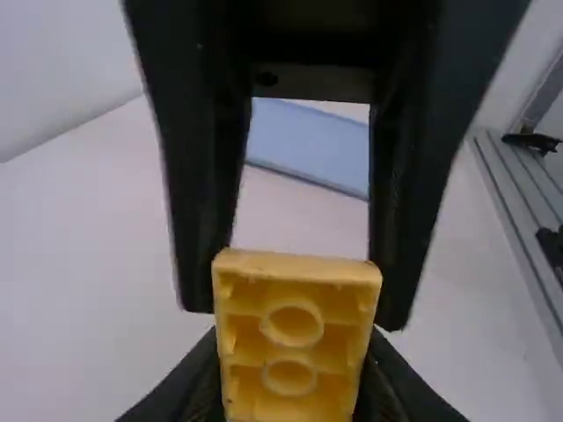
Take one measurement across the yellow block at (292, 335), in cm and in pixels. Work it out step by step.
Real size ~ 3.2 cm
Edge pixels: (216, 335), (370, 335)
Size in pixels = 370 - 216 = 154 px
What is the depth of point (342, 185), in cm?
51.9
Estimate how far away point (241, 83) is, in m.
0.10
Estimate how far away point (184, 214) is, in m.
0.06
